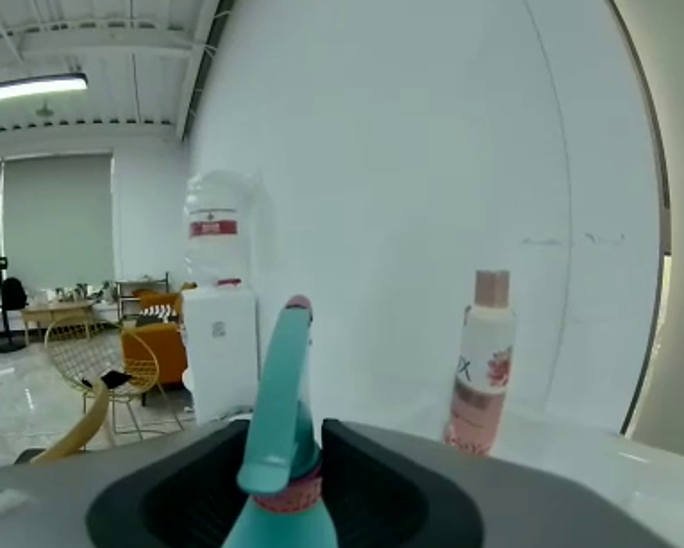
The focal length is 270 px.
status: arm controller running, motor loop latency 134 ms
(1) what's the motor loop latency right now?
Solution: the motor loop latency is 134 ms.
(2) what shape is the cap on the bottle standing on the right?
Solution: a cylinder
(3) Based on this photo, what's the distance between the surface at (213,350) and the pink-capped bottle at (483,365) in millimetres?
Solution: approx 999 mm
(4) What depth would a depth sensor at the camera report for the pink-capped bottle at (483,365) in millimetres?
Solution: It's 230 mm away.
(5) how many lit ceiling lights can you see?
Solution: just one
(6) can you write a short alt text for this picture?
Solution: a gripper's view of a teal object up close, with a pink and white bottle by a white wall and a room with chairs in the background.
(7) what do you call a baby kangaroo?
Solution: a joey
